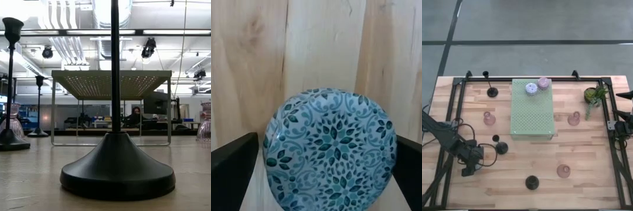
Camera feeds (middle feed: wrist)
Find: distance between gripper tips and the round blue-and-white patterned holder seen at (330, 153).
2.9 cm.
